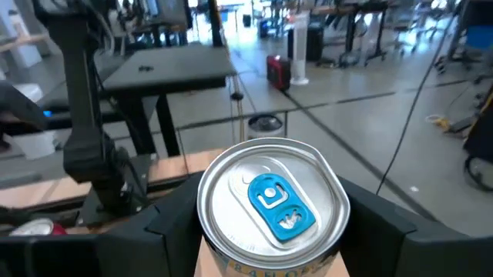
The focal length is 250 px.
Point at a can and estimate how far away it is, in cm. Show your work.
Location: (266, 125)
Opposite edges: (248, 127), (283, 125)
Apparent size = √((283 - 248)² + (127 - 125)²) = 35 px
Real size ≈ 5.3 cm
Depth = focal length × real size / apparent size = 250 × 5.3 / 35 = 37.9 cm
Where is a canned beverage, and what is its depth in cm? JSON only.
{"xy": [273, 201], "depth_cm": 8.3}
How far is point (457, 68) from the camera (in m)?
3.672
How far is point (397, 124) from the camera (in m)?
2.446
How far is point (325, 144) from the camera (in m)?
2.215
